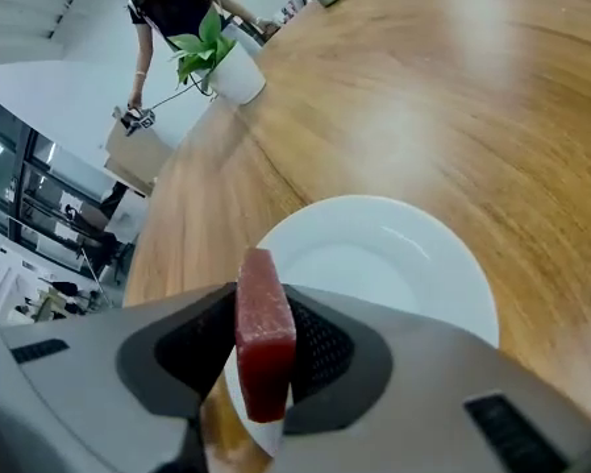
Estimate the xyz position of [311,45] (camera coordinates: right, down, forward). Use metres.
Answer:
(0.046, -0.352, 0.271)

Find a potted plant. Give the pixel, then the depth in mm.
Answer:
[224, 69], 256 mm

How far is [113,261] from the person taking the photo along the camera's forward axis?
242.7cm

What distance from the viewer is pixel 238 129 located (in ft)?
1.02

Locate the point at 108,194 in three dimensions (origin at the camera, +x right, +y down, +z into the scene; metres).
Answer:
(-3.035, -0.550, 2.341)

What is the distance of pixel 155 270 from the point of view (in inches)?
12.19

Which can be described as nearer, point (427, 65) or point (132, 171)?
point (427, 65)

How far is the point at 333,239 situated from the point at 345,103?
0.457 feet

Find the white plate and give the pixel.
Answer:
[392, 254]

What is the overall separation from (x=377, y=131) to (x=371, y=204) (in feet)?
0.23

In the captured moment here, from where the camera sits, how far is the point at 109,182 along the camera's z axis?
233.3 centimetres

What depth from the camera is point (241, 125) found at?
0.31m

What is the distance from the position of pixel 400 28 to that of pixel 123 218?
369.3cm

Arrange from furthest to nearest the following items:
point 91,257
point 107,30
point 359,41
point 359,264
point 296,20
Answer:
1. point 91,257
2. point 107,30
3. point 296,20
4. point 359,41
5. point 359,264

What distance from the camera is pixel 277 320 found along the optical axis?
3.14 inches

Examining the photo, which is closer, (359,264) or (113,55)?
(359,264)

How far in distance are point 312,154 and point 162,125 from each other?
319.2cm

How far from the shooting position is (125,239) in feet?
8.81

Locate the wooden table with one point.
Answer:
(516, 83)

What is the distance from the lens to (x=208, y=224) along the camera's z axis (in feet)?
0.82
